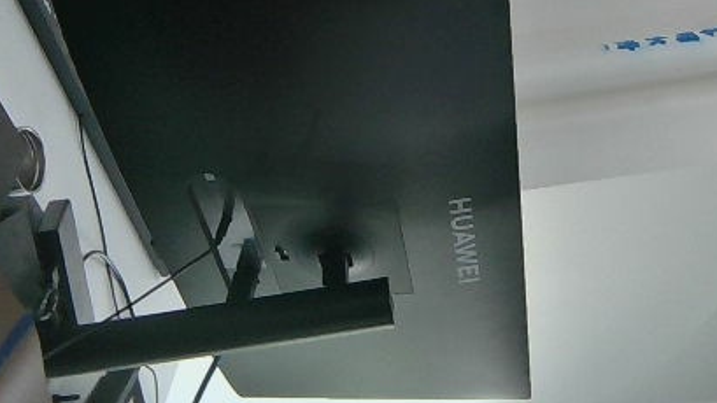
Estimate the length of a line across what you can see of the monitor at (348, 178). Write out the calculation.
Real span ~ 31.2 cm
Edges: (132, 192), (517, 168)
Span in the image = sqrt((517 - 132)**2 + (192 - 168)**2) = 386 px
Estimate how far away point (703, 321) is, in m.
2.054
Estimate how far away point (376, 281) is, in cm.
63.9
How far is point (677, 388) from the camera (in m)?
2.139
